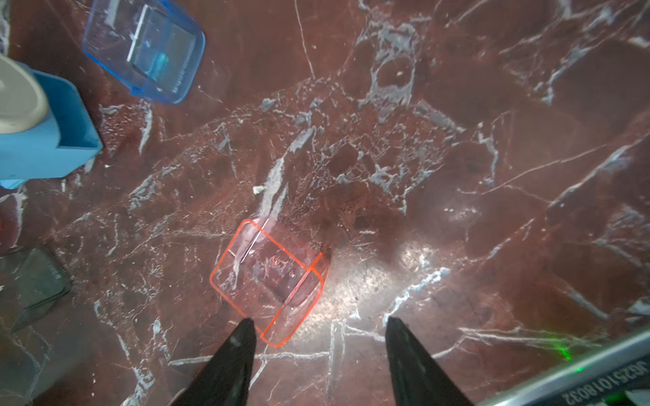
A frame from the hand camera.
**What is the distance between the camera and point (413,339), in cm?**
8.0

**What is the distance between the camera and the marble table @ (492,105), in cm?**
12.9

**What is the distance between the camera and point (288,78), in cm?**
14.9

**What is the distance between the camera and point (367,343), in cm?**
16.2

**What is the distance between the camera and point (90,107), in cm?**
18.2

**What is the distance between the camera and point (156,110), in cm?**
17.1

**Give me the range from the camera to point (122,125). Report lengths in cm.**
17.8

